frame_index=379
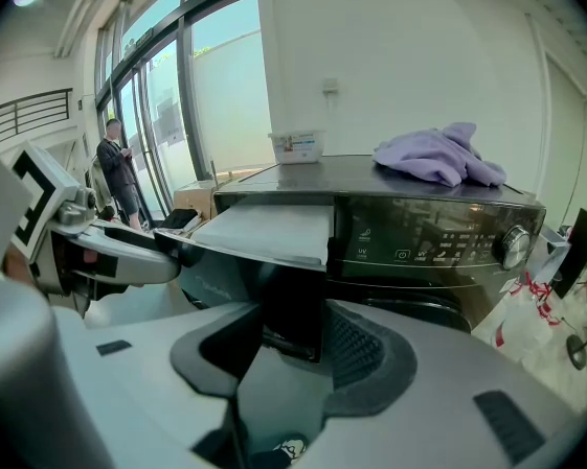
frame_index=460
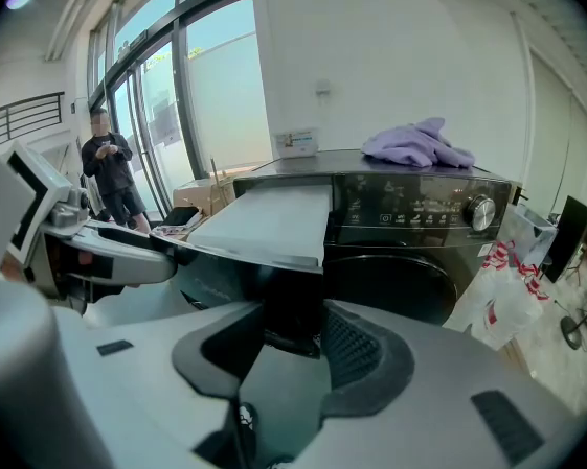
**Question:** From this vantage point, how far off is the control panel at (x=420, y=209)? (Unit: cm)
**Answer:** 21.2

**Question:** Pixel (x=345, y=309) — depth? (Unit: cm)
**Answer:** 9.1

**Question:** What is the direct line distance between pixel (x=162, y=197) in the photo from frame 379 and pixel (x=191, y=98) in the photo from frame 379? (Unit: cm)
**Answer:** 135.1

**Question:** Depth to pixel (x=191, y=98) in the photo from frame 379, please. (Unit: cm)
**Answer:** 104.9

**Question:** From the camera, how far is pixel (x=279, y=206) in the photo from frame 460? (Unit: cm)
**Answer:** 20.6

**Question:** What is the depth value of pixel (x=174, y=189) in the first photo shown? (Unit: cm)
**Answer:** 170.6

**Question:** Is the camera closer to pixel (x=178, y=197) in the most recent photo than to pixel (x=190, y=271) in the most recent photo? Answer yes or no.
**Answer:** no

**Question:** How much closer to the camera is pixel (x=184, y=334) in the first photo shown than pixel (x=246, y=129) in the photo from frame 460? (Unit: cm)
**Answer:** 110.7

